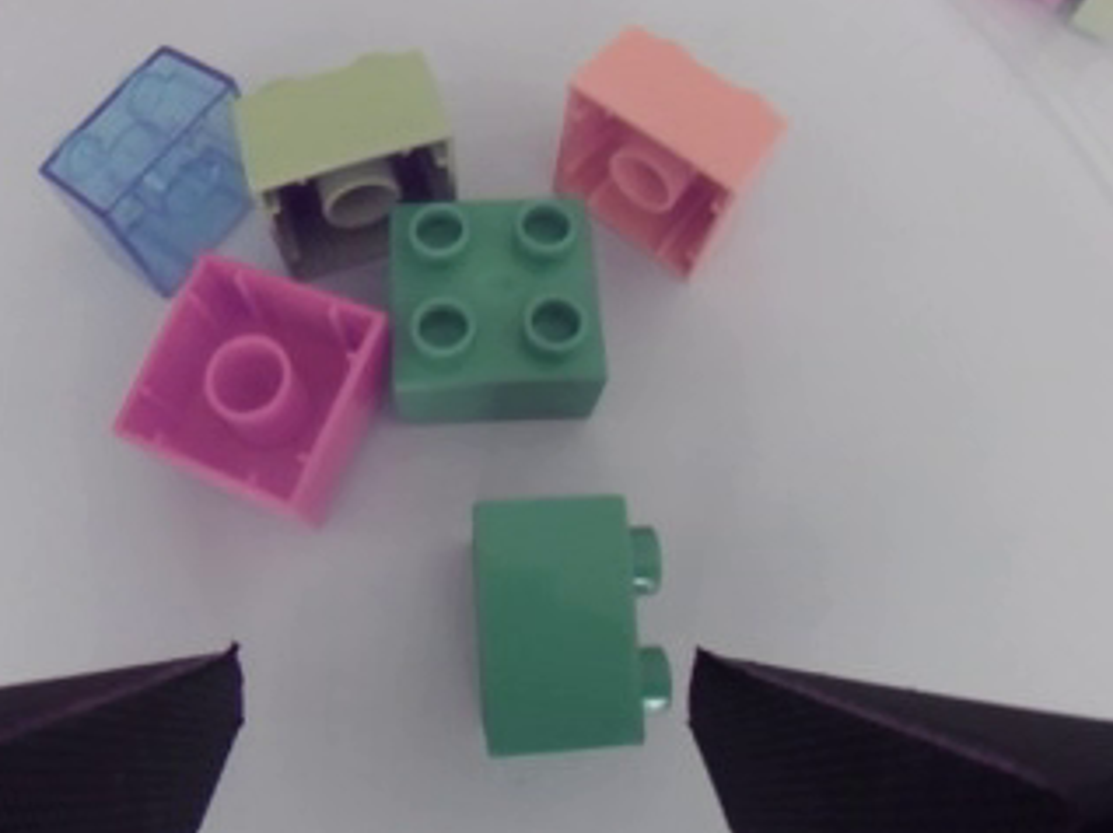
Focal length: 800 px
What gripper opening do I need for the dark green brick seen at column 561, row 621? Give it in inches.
about 0.8 inches
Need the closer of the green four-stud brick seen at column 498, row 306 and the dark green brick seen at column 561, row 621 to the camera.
the dark green brick
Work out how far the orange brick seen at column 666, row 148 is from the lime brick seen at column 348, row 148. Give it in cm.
about 4.8 centimetres
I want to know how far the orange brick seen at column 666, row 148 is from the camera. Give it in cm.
about 11.1 centimetres
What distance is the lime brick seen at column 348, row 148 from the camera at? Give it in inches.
about 4.3 inches
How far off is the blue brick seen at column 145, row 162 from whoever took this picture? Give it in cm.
about 11.3 centimetres
